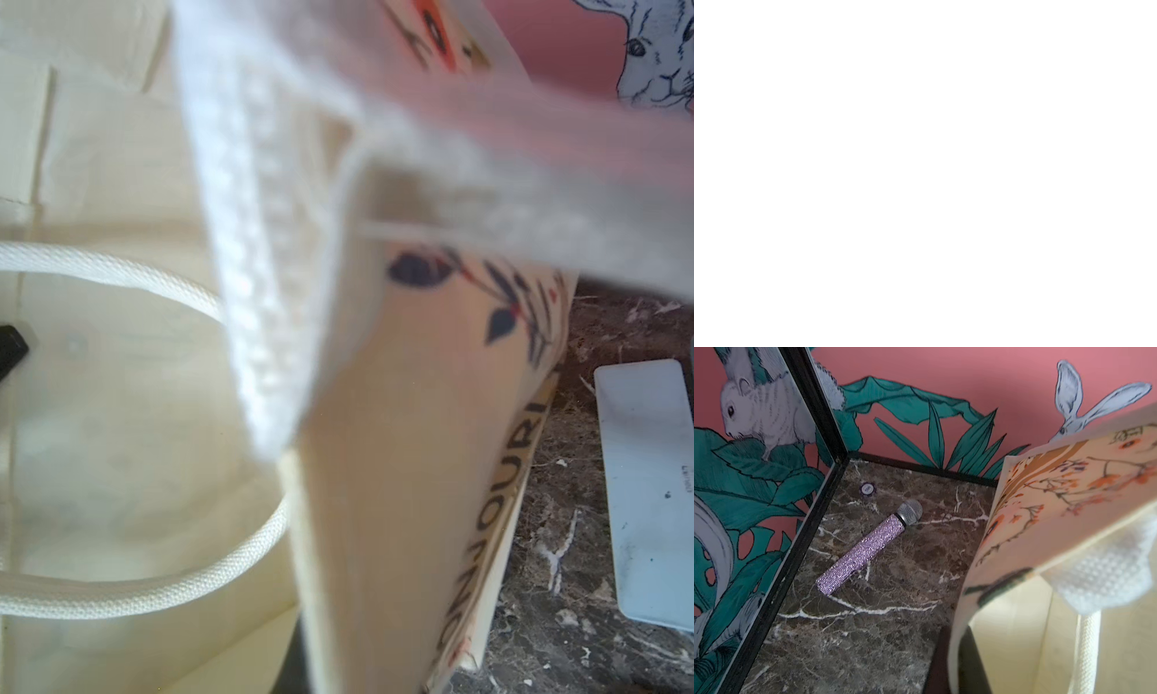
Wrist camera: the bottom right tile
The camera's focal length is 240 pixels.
Seen from the camera, the glittery purple microphone located at x=866, y=552 lies at a depth of 485 millimetres.
The segment joining the glittery purple microphone located at x=866, y=552 and pixel x=956, y=487 has a length of 254 millimetres.
Pixel x=865, y=394 lies at a distance from pixel x=875, y=507 of about 227 millimetres.
Along the camera's viewing axis, pixel x=817, y=353 is 444 millimetres out.
From the camera's viewpoint, the farther of pixel x=701, y=547 and pixel x=956, y=487 is pixel x=956, y=487.
